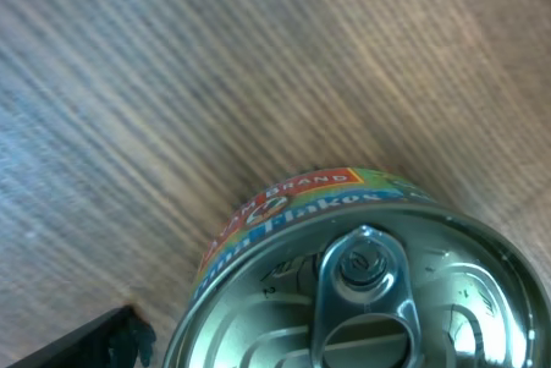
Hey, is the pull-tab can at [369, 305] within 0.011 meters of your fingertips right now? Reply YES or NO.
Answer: NO
